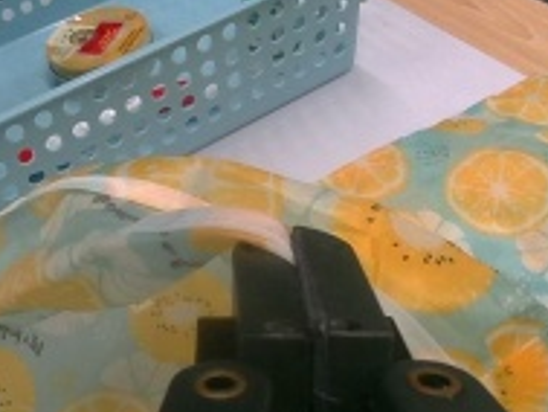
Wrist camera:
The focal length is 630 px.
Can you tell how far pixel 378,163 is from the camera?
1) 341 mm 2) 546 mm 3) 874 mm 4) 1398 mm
1
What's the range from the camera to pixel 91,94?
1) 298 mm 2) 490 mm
1
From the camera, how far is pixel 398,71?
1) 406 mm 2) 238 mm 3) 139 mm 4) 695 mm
1
